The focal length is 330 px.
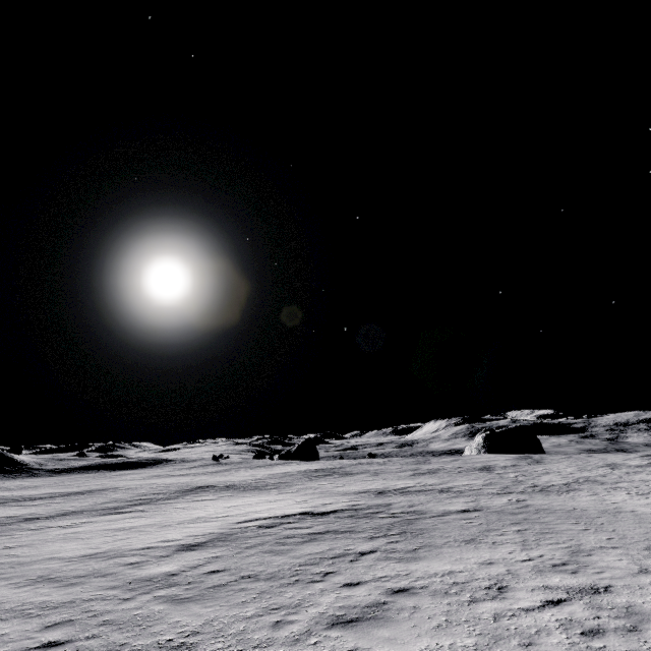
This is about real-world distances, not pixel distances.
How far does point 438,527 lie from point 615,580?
6662mm

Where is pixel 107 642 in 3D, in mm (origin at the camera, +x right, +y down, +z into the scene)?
(-3831, 5563, 5715)

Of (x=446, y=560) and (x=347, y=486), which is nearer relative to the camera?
(x=446, y=560)

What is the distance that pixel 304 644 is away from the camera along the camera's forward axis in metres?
5.29

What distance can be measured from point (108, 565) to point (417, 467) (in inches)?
1615

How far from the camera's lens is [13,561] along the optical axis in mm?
11859

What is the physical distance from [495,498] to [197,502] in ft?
69.5

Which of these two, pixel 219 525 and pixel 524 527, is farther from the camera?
pixel 219 525

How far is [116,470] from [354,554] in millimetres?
79499

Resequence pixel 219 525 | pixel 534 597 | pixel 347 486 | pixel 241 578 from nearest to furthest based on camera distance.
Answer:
pixel 534 597, pixel 241 578, pixel 219 525, pixel 347 486

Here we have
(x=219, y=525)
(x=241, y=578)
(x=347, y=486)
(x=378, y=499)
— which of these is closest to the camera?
(x=241, y=578)

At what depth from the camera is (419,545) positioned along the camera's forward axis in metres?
10.7

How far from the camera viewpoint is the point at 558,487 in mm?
21797

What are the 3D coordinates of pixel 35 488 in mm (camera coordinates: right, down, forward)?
(-38977, 21912, 43688)

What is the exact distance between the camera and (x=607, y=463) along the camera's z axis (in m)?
34.3

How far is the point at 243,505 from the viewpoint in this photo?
22.6 metres

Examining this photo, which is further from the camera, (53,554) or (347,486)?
(347,486)

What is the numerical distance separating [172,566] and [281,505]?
12242 millimetres

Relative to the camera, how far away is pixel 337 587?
7.63 meters

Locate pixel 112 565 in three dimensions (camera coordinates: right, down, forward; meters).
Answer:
(-6.89, 7.75, 10.53)

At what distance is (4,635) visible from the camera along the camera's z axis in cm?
618

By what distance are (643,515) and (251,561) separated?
15.7 meters

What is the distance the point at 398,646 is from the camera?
16.6 ft
